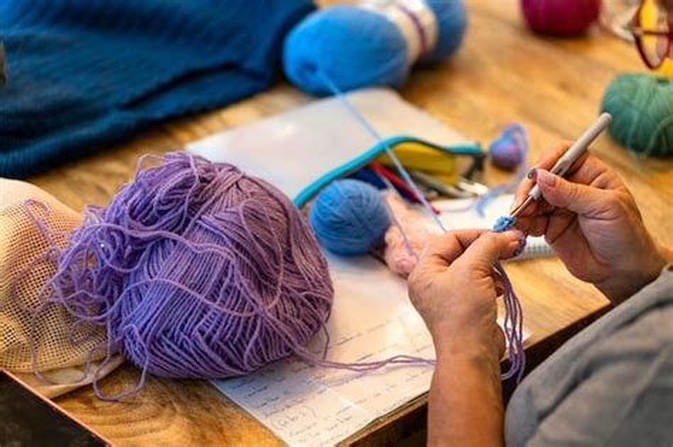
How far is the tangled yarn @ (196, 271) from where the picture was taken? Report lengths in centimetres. 96.1 cm
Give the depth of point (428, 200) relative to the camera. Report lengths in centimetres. 119.2 cm
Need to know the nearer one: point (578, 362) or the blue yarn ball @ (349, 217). point (578, 362)
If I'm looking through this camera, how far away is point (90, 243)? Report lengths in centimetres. 98.9 cm
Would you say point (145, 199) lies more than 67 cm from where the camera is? yep
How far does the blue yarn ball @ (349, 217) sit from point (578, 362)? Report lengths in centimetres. 29.5 cm
